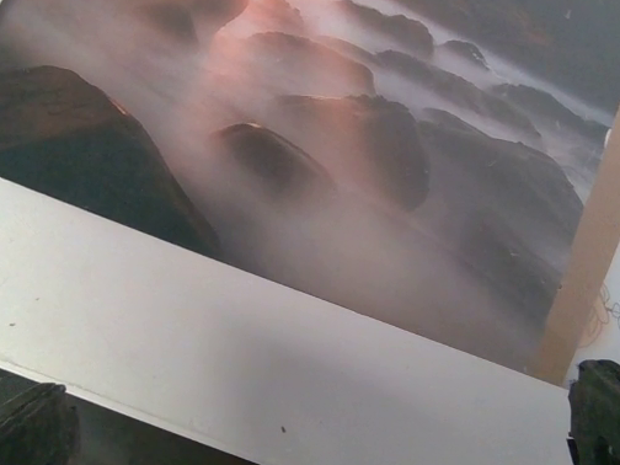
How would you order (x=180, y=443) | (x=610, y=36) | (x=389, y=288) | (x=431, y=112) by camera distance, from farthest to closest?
(x=610, y=36) → (x=431, y=112) → (x=389, y=288) → (x=180, y=443)

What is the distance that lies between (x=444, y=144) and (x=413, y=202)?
2.5 centimetres

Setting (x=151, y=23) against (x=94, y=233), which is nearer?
(x=94, y=233)

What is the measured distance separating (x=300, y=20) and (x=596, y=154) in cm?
11.8

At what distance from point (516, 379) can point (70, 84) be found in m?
0.173

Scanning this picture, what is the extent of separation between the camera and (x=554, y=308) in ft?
0.578

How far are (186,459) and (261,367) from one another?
32 mm

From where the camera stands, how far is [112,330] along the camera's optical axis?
6.02 inches

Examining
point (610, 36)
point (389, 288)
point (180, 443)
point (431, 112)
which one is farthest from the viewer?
point (610, 36)

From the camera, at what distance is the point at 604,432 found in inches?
3.15

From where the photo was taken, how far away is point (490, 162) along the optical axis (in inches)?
7.31

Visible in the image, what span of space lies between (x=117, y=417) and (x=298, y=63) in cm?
12.9

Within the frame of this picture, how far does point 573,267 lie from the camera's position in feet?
0.596

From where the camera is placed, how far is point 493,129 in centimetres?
19.0

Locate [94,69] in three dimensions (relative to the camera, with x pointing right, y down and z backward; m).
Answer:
(-0.073, -0.055, -0.175)

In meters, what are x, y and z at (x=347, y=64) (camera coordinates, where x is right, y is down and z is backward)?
(0.013, -0.060, -0.189)

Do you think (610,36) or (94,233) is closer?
(94,233)

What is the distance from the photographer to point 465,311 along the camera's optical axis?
6.68 inches

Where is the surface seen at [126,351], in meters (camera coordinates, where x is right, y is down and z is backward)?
(-0.053, 0.034, -0.152)

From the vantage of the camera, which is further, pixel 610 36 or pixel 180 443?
pixel 610 36

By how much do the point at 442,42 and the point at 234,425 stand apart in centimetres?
15.2

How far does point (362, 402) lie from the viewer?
15.7 centimetres

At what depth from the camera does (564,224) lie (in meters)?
0.184
